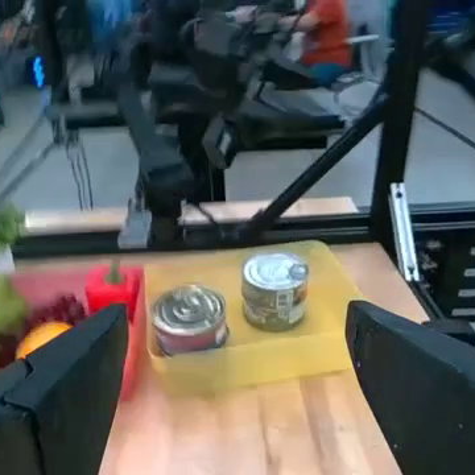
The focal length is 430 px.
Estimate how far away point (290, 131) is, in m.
1.052
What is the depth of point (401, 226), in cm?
64.3
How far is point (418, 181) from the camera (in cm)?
285.9
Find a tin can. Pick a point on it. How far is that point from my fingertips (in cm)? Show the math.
Where the fingertips would meet: pixel (237, 316), depth ~ 11.0 cm
Tin can: pixel (189, 309), depth ~ 46.6 cm
Forward = object depth - fingertip depth = 46.6 - 11.0 = 35.6 cm
Right of the fingertips ~ -1.9 cm
Down from the fingertips ~ 5.4 cm
Total distance = sqrt(forward**2 + right**2 + down**2) = sqrt(35.6**2 + (-1.9)**2 + 5.4**2) = 36.1 cm
